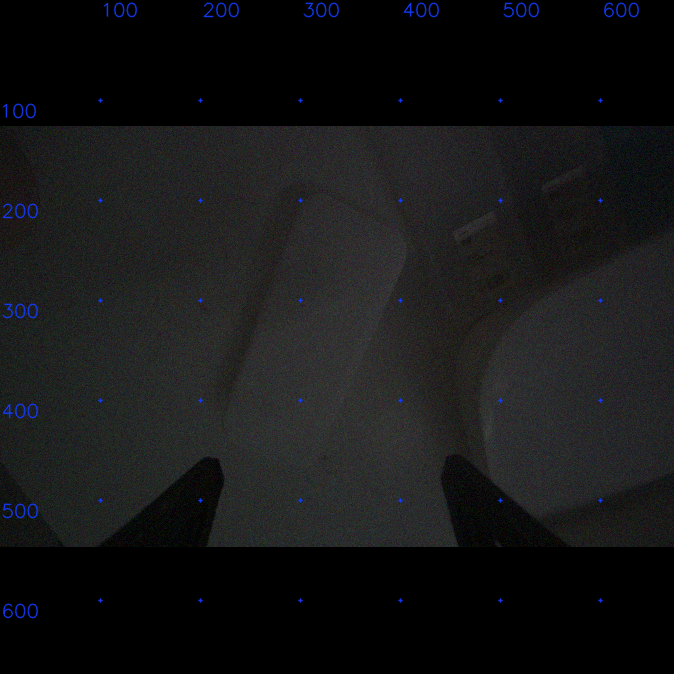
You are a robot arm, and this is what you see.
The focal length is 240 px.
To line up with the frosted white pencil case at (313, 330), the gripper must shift left.
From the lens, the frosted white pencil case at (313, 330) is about nineteen centimetres away.
